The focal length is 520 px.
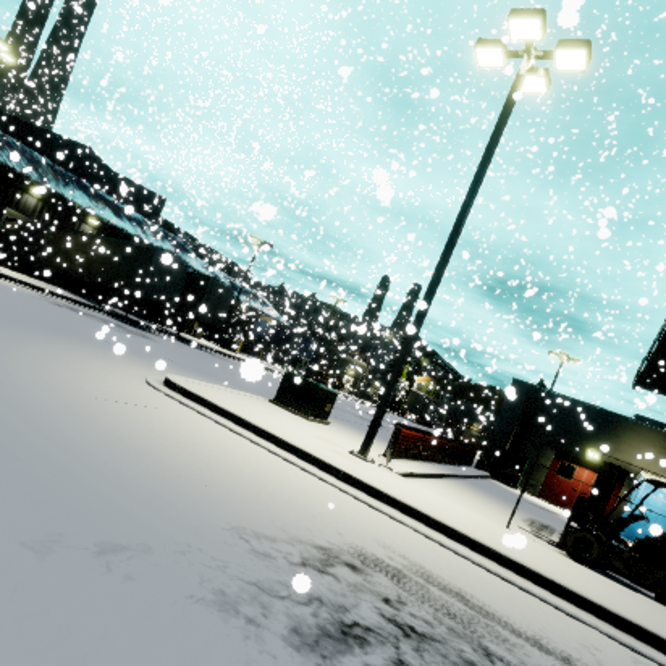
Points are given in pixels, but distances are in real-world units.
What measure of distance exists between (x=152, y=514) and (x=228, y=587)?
109cm

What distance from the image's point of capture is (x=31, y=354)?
8.92 m

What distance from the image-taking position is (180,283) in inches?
1172

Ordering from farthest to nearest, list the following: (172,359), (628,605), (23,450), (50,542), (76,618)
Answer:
(172,359)
(628,605)
(23,450)
(50,542)
(76,618)

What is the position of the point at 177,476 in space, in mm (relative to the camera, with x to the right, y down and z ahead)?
(-1783, 1639, 5639)

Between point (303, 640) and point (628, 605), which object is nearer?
point (303, 640)

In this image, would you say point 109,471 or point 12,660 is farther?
point 109,471

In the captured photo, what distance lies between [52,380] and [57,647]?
6204mm

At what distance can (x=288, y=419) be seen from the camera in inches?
518

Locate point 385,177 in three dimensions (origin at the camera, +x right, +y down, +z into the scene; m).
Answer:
(0.53, -1.64, 5.74)

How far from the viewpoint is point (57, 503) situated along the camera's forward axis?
12.3ft

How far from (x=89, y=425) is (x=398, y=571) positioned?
13.3ft

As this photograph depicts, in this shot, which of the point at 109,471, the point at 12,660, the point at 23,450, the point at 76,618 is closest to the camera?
the point at 12,660

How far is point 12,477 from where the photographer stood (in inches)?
151

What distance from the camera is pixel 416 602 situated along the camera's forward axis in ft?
16.3

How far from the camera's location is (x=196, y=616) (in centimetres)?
308

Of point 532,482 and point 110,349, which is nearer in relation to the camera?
point 110,349

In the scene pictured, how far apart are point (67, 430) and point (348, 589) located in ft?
11.6

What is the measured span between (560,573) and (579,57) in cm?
1047

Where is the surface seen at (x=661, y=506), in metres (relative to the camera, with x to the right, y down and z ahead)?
(13.18, 7.14, 21.63)

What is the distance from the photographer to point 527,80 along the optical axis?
13.2 metres

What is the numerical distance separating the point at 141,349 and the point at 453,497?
11.4 meters

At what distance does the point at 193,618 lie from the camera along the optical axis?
3.05 m
